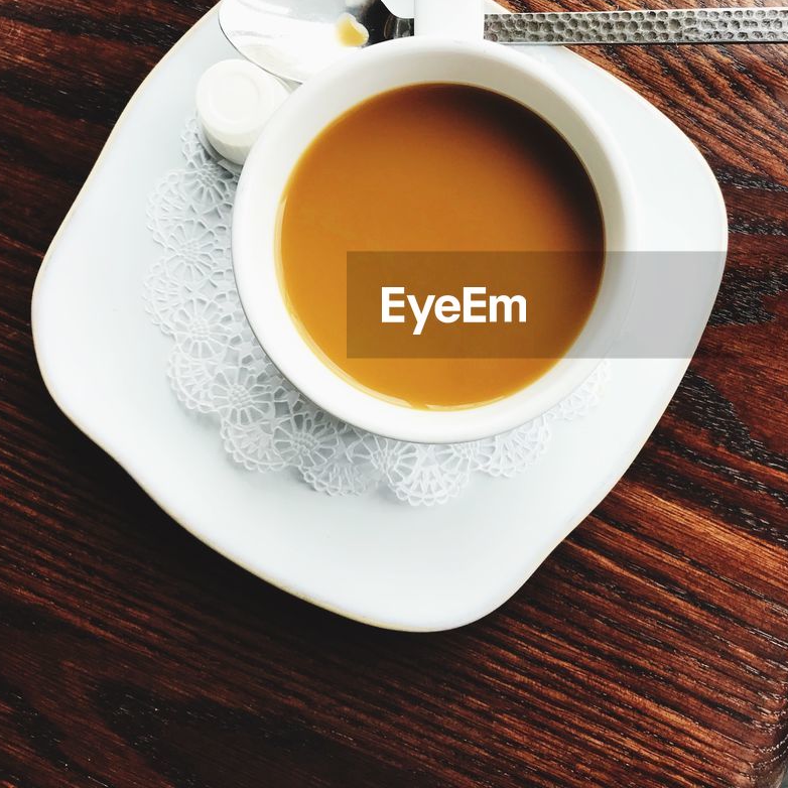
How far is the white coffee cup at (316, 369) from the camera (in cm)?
23.3
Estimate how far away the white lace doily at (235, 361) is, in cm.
25.7
